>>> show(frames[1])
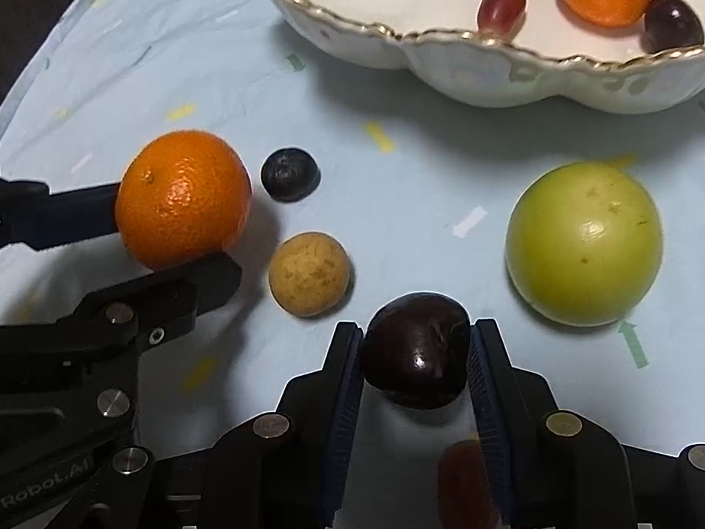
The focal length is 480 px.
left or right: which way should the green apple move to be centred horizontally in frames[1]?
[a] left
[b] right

[a]

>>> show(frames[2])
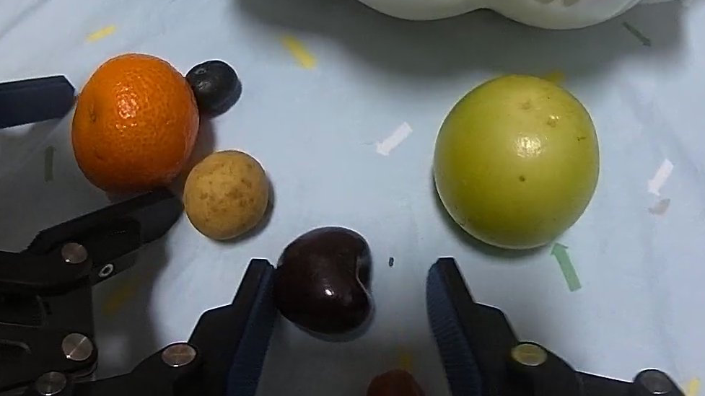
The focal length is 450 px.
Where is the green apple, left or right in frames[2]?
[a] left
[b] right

[b]

